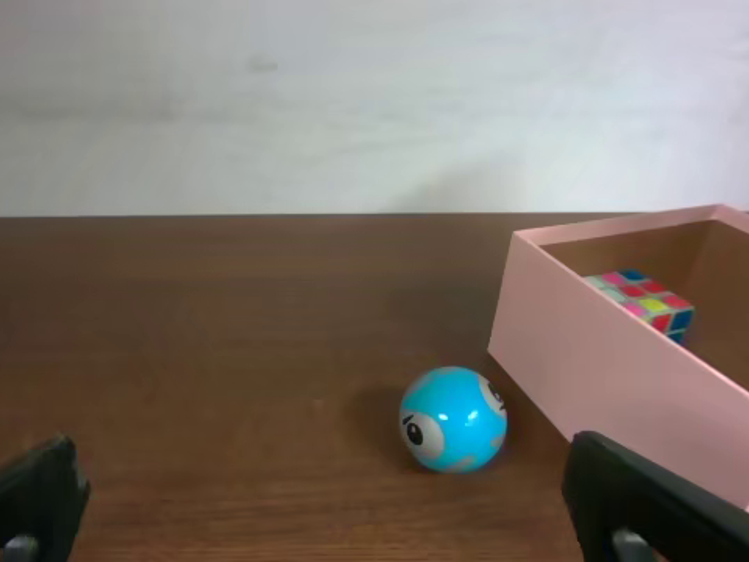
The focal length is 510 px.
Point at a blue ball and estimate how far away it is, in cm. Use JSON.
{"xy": [454, 416], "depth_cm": 26.5}
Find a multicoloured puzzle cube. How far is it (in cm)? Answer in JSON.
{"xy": [645, 297], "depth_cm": 35.2}
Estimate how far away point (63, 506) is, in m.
0.088
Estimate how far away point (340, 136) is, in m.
0.582
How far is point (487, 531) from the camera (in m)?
0.263
